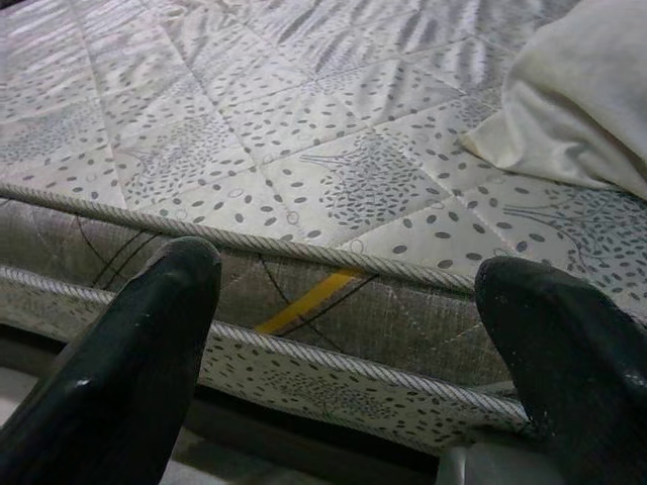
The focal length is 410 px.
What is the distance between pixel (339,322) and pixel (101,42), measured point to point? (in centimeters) 51.3cm
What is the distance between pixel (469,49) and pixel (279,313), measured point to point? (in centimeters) 34.9cm
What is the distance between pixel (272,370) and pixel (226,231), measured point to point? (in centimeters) 11.9cm
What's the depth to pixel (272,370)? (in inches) 12.4in
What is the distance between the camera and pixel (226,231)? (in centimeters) 26.6cm
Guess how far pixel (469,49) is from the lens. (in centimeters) 43.0cm
